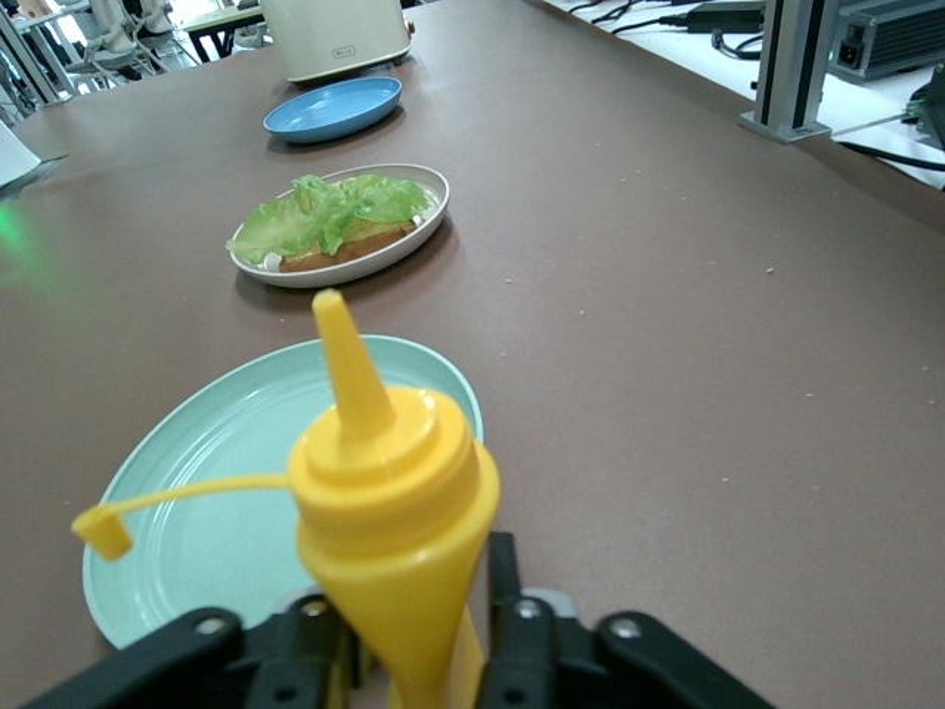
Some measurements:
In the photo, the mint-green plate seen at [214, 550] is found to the left of the gripper.
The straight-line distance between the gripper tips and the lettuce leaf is 0.39 m.
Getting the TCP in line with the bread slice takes 0.07 m left and 0.12 m up.
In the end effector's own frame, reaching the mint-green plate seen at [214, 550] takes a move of 0.12 m left, 0.05 m down and 0.11 m forward.
